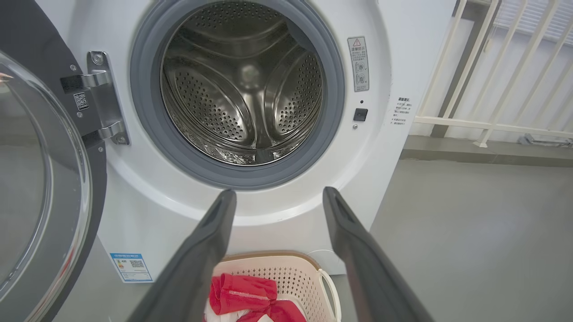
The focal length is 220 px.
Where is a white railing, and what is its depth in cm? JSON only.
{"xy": [516, 102], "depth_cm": 148.7}
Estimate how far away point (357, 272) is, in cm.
6.6
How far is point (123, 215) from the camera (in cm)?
41.5
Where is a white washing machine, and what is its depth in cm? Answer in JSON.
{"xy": [247, 96], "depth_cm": 68.9}
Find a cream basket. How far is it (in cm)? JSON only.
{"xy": [289, 267], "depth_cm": 53.1}
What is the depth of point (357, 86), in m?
0.361
